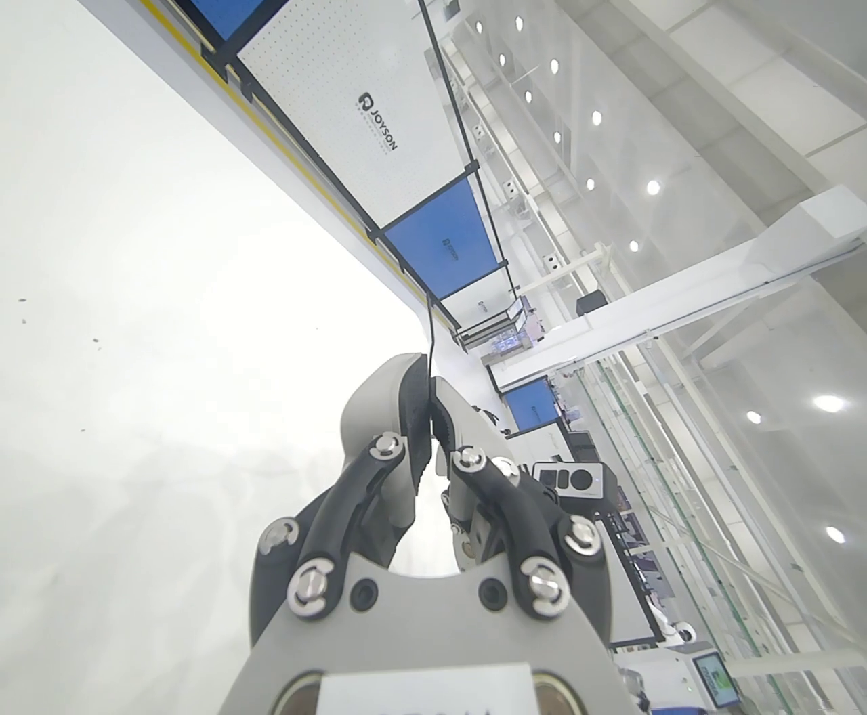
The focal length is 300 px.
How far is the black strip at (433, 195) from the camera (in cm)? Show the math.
Physical size ≈ 69.0 cm
Endpoints: (386, 232), (477, 163)
Apparent size = √((477 - 386)² + (232 - 163)²) = 114 px
Depth = focal length · physical size / apparent size = 300 · 69.0 / 114 = 181.6 cm
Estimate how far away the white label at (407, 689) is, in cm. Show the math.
Physical size ≈ 3.4 cm
Endpoints: (320, 689), (533, 689)
Apparent size = 533 - 320 = 213 px
Depth = focal length · physical size / apparent size = 300 · 3.4 / 213 = 4.8 cm
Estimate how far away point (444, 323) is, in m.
3.11
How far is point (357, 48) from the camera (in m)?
1.27
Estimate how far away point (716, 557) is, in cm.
398.1
